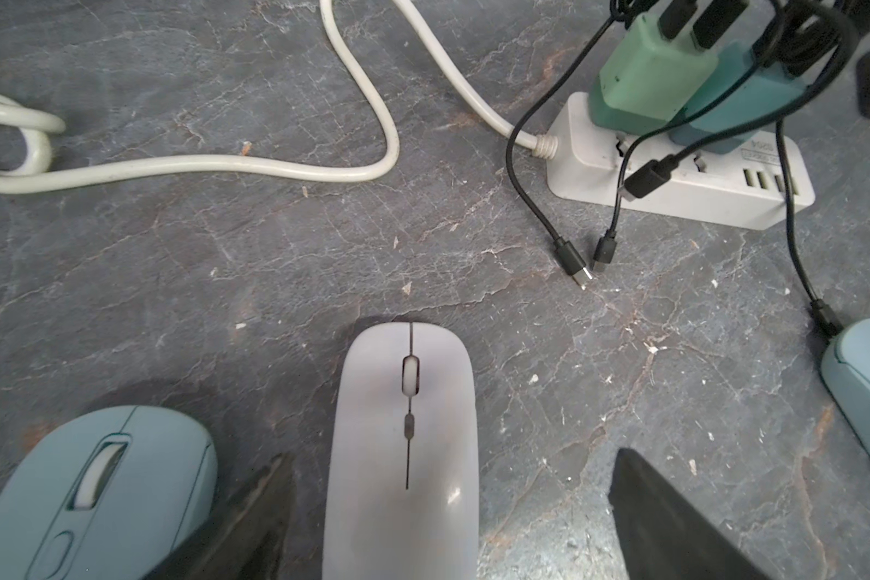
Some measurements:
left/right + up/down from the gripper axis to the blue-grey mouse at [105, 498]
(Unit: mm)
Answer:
Left by 107 mm / down by 21 mm
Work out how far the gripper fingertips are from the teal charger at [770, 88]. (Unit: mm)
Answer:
214 mm
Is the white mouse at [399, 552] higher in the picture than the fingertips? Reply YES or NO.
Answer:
NO
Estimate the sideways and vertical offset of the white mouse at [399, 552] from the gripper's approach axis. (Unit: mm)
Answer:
Left by 17 mm / down by 48 mm
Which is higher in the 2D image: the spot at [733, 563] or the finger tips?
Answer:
The finger tips
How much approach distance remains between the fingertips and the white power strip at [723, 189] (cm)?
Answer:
14.1 cm
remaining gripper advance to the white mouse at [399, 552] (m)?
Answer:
0.008 m
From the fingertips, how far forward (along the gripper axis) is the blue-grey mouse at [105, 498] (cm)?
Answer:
0.9 cm
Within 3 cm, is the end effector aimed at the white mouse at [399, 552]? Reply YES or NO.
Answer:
NO
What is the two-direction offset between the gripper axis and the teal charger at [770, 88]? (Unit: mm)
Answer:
Right by 151 mm / up by 82 mm
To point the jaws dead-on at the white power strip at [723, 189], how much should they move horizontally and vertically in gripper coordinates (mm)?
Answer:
Right by 154 mm / up by 34 mm
